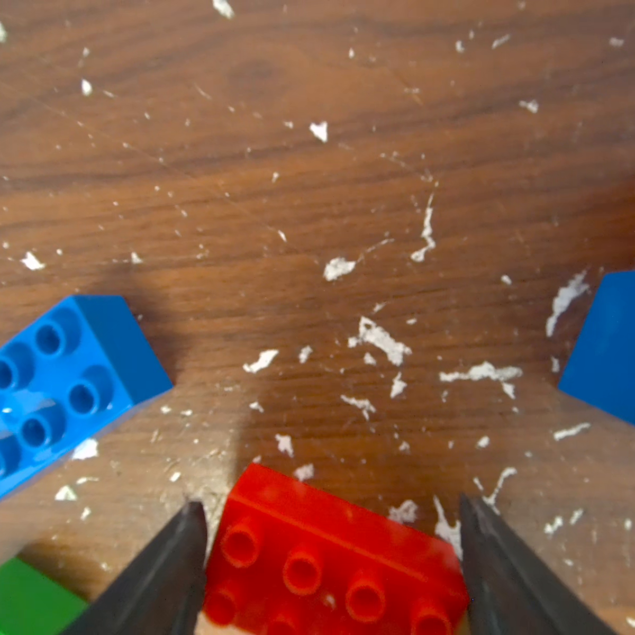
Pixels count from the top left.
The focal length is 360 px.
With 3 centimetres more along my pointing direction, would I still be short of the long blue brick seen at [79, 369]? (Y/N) N
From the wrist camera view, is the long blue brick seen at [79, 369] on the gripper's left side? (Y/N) Y
